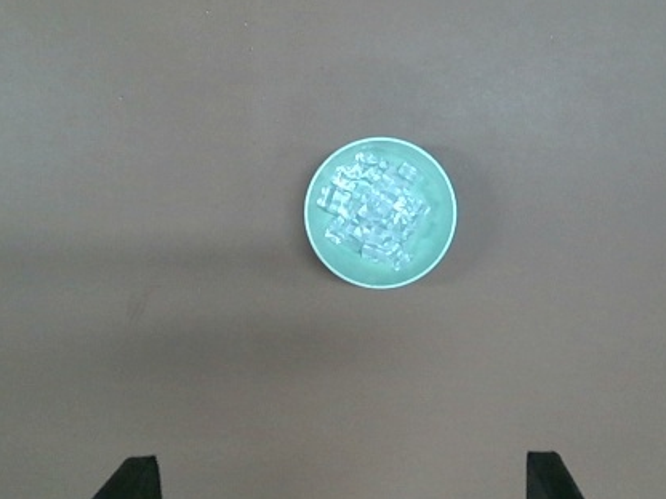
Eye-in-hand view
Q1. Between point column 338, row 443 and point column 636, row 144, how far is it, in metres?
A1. Somewhere around 0.417 m.

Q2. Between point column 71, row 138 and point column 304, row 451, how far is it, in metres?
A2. Somewhere around 0.387 m.

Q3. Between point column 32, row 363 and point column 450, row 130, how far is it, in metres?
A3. Somewhere around 0.481 m.

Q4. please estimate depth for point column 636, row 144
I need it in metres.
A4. Approximately 0.564 m.

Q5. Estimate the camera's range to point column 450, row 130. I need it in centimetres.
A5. I'd say 58.0 cm.

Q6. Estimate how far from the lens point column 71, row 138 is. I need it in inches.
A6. 24.3 in.

